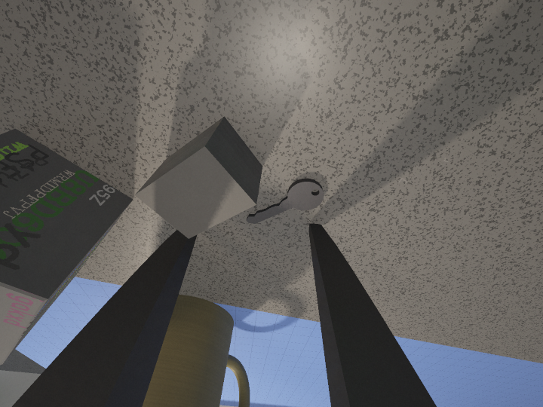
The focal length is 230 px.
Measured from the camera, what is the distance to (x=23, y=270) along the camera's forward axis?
8.1 centimetres

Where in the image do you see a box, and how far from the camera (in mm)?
[44,230], 92 mm

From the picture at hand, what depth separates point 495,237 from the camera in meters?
0.132

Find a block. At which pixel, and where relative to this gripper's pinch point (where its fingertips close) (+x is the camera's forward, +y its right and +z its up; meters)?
(204, 181), offset (-0.050, -0.014, 0.020)

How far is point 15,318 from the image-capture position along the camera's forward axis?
0.301 feet

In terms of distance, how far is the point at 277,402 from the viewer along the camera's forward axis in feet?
1.323

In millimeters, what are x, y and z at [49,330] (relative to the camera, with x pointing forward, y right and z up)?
(255, -246, -141)

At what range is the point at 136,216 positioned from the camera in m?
0.137

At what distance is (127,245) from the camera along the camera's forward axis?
0.154 meters

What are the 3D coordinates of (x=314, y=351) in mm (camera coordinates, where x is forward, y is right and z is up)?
(252, 47, -163)

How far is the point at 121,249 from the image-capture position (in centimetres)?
15.7

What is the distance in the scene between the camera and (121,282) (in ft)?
0.601

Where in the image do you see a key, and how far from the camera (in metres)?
[294, 199], 0.119 metres

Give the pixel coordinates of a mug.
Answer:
(195, 358)
